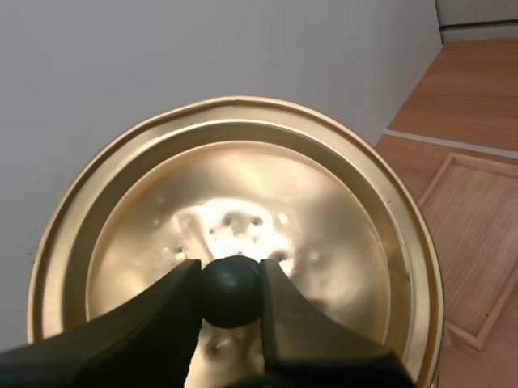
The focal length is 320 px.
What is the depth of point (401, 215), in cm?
13.1
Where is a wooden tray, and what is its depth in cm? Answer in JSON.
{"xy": [468, 204], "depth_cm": 58.4}
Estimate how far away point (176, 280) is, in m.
0.100
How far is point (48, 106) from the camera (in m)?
0.297
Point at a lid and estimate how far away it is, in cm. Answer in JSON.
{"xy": [252, 177], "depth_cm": 14.6}
